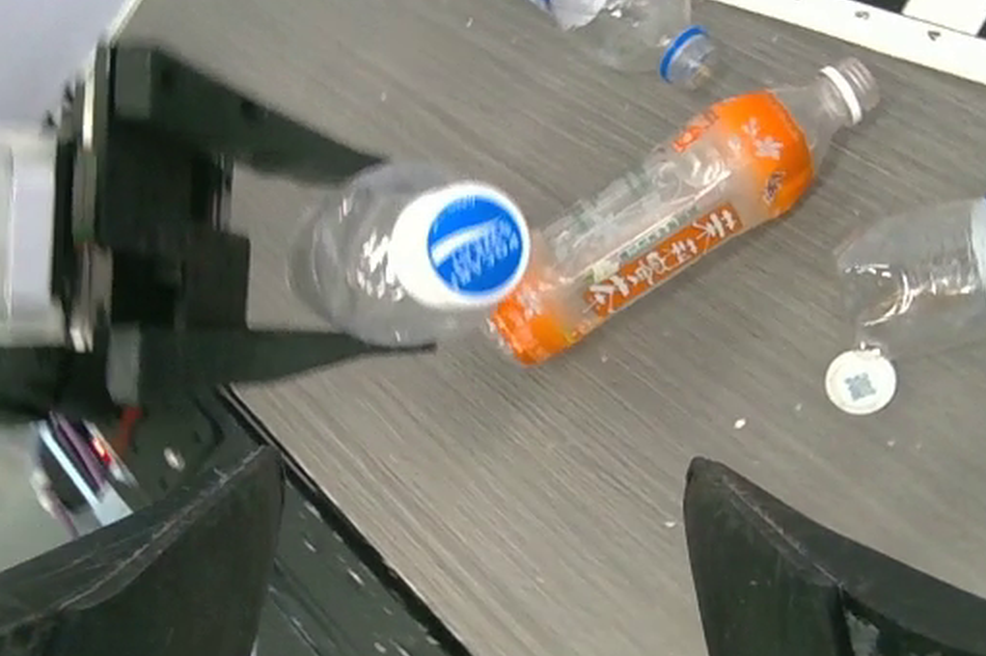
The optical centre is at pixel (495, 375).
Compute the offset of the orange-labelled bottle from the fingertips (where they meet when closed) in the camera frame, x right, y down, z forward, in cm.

[11.0, -10.7, 23.5]

